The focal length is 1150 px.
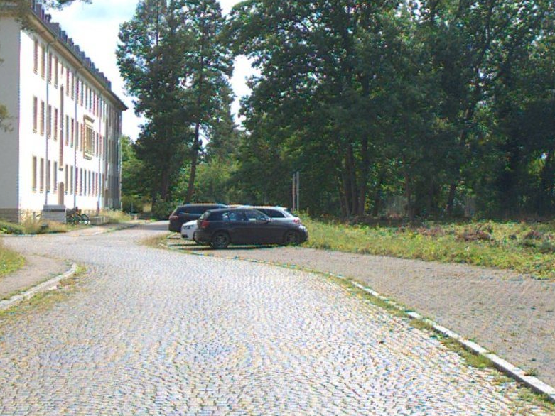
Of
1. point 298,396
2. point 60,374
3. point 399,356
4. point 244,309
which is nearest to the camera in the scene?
point 298,396

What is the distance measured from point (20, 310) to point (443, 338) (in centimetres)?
676

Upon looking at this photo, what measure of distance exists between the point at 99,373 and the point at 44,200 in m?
66.1

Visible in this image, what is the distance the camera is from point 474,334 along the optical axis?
14.7 metres

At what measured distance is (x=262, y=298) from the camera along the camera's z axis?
19.6 m

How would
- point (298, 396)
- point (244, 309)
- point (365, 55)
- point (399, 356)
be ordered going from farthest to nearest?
1. point (365, 55)
2. point (244, 309)
3. point (399, 356)
4. point (298, 396)

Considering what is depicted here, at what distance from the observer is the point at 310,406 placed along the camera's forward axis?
9099mm

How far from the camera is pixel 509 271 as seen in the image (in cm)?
2830

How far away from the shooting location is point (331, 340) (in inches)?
539

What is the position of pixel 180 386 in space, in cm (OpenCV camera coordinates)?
(-85, 148, 993)

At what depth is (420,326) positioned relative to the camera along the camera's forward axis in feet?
52.4

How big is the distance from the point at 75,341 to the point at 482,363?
4604 millimetres

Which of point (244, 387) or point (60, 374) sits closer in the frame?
point (244, 387)

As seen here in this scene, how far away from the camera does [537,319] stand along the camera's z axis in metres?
16.4

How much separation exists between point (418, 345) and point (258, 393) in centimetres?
449

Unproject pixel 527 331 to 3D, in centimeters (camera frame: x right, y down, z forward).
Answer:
(326, 154, 1500)

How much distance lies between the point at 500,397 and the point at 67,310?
8.67m

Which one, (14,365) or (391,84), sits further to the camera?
(391,84)

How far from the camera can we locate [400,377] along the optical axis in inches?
428

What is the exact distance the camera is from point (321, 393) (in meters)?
9.66

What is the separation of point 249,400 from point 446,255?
25157 mm

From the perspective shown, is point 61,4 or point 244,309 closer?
point 244,309

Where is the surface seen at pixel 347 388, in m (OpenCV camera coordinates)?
(0.61, 1.50, 9.99)
